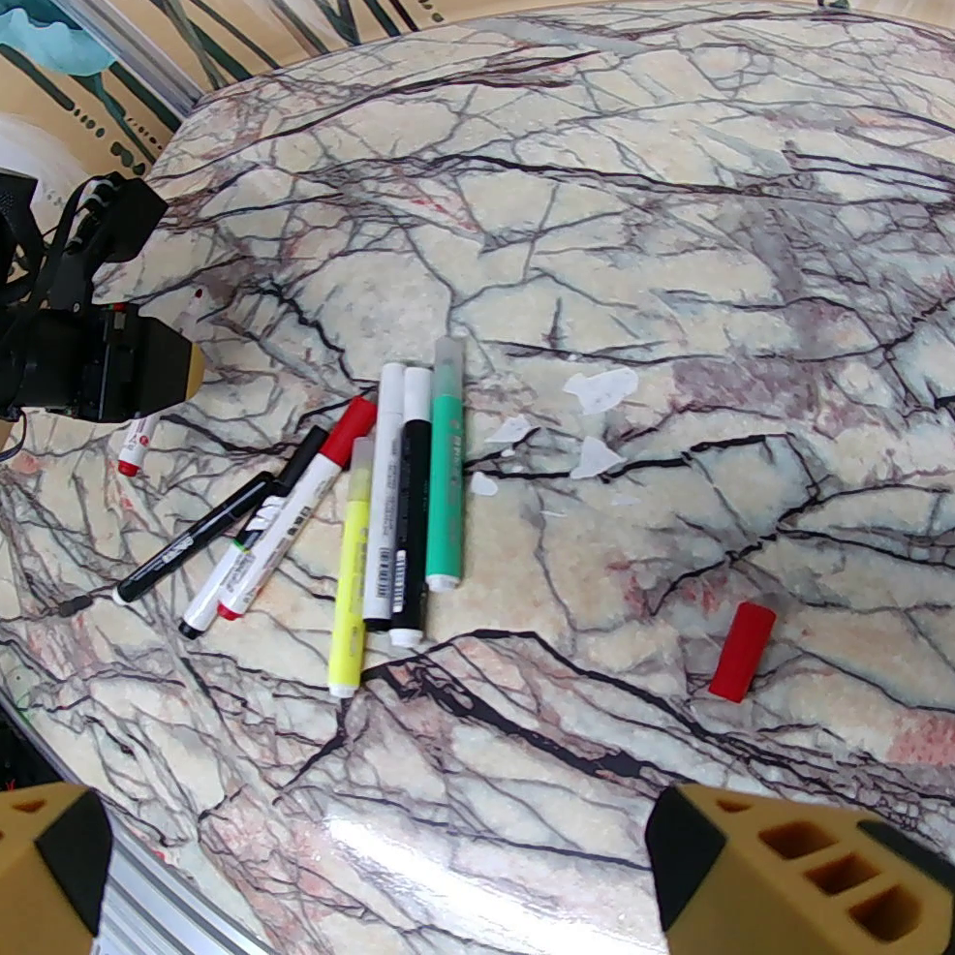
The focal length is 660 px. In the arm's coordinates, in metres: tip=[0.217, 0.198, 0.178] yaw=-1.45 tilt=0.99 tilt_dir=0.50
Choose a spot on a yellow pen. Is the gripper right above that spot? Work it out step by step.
Yellow pen: at (349, 605)
Going straight down, the gripper lands at: (610, 742)
Offset right in the picture ≈ -0.119 m
Offset up in the picture ≈ 0.072 m
Picture right, in the arm's axes = (cos(yaw), sin(yaw)) = (cos(-1.45), sin(-1.45)) = (0.121, -0.993)
Picture up, in the arm's axes = (-sin(yaw), cos(yaw)) = (0.993, 0.121)
Move = offset right × picture right + offset up × picture up = -0.119 × (0.121, -0.993) + 0.072 × (0.993, 0.121) = (0.057, 0.127) m
New position = tip + move = (0.217, 0.198) + (0.057, 0.127) = (0.274, 0.325) m
Distance to move = √(0.057² + 0.127²) = 0.139 m
Lined up (within 0.02 m)? 0.139 ≥ 0.02, so no
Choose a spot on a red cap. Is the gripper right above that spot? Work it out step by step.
Red cap: at (753, 622)
Going straight down, the gripper lands at: (610, 742)
Offset right in the picture ≈ 0.063 m
Offset up in the picture ≈ 0.039 m
Picture right, in the arm's axes = (cos(yaw), sin(yaw)) = (cos(-1.45), sin(-1.45)) = (0.121, -0.993)
Picture up, in the arm's axes = (-sin(yaw), cos(yaw)) = (0.993, 0.121)
Move = offset right × picture right + offset up × picture up = 0.063 × (0.121, -0.993) + 0.039 × (0.993, 0.121) = (0.046, -0.058) m
New position = tip + move = (0.217, 0.198) + (0.046, -0.058) = (0.263, 0.140) m
Distance to move = √(0.046² + (-0.058)²) = 0.074 m
Lined up (within 0.02 m)? 0.074 ≥ 0.02, so no
